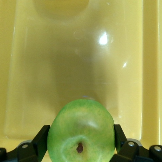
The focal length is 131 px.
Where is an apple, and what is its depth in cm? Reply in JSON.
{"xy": [81, 133], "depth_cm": 12.6}
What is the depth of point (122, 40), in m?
0.21
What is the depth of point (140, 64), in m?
0.21
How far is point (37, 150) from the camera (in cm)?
11.7
